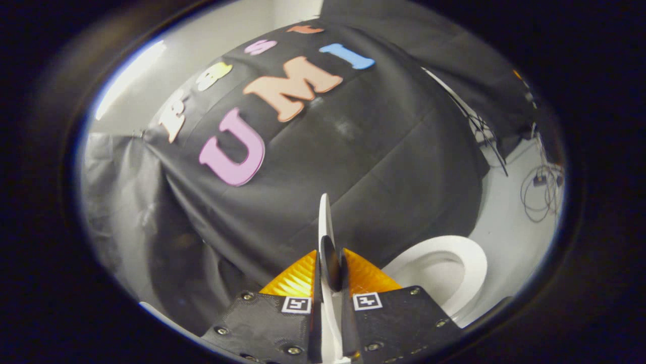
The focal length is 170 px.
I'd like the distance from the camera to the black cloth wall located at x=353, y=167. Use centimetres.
Around 62 centimetres
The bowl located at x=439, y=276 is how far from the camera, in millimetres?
Around 361 millimetres
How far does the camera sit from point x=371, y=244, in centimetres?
Around 65 centimetres
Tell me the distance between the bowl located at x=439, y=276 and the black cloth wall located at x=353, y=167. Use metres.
Around 0.55 metres
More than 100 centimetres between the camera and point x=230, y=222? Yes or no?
No
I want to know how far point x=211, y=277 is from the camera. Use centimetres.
Around 38 centimetres
